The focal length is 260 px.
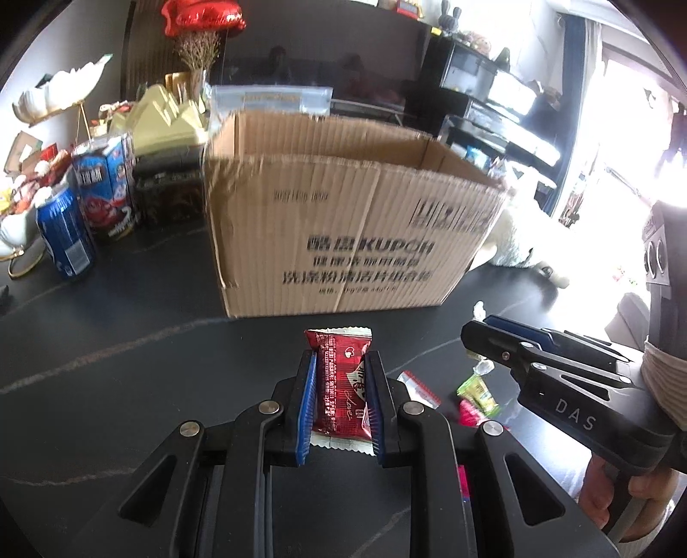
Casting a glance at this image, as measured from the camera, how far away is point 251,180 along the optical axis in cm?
13.3

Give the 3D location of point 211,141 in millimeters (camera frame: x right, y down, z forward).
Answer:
(-80, -94, 131)

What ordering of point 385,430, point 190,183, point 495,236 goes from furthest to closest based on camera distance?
1. point 495,236
2. point 190,183
3. point 385,430

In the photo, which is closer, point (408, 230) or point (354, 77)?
point (408, 230)

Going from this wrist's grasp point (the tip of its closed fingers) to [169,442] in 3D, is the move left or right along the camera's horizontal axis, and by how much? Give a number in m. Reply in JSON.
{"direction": "left", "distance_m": 0.050}

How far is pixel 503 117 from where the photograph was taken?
110.0 cm

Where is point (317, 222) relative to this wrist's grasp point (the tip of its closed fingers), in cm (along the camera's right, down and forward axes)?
(-1.4, -8.0, 3.6)

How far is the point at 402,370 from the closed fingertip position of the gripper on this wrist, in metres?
0.116

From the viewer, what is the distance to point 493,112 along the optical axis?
1073 millimetres

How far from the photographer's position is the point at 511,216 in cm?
33.2

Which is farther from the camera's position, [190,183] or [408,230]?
[190,183]

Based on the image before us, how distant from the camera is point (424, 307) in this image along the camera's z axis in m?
0.285

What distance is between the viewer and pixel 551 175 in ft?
4.748

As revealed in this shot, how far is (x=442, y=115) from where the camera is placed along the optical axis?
1222mm

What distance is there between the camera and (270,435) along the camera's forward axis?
0.070 metres

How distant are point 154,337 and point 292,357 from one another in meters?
0.131

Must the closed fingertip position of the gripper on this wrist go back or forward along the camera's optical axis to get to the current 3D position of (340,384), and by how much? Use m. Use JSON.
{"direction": "back", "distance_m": 0.020}

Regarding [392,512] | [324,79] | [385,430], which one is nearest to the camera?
[385,430]

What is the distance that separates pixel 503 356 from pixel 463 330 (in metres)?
0.036

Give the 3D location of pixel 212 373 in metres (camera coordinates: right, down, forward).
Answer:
(-0.104, 0.066, 0.189)

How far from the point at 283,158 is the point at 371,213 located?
0.226ft

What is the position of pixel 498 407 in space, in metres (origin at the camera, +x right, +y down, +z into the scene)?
(0.150, 0.110, 0.201)

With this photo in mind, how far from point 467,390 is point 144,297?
1.083 feet

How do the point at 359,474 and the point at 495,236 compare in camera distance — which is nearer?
the point at 359,474

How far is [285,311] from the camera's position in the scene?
0.768ft

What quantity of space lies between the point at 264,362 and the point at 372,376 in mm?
133

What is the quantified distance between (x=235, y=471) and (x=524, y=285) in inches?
18.39
